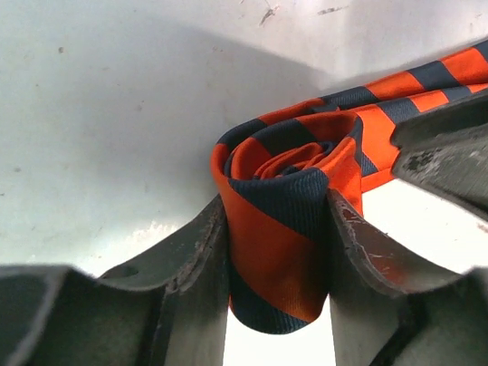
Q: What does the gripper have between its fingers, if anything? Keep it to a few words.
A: a bunched-up piece of striped fabric
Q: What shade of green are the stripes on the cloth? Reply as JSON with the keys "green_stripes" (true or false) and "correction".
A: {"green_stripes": false, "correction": "The stripes are orange-red and dark navy or black, not green."}
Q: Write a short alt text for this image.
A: Robot gripper pinching folded striped cloth
